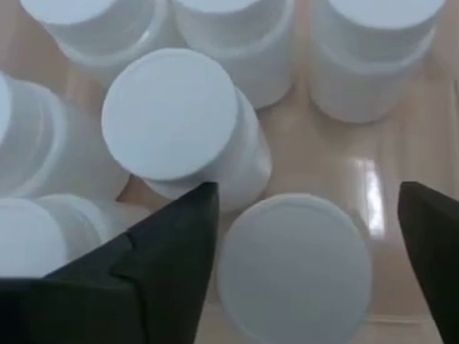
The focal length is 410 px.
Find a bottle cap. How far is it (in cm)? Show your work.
Location: (293, 267)
Edge pixels: (218, 272), (372, 272)
Apparent size = 372 − 218 = 154 px
Physical size ≈ 3.5 cm
Distance from the camera = focal length × physical size / apparent size = 410 × 3.5 / 154 = 9.3 cm
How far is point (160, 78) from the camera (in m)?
0.107
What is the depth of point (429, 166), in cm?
16.9
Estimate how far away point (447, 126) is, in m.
0.173
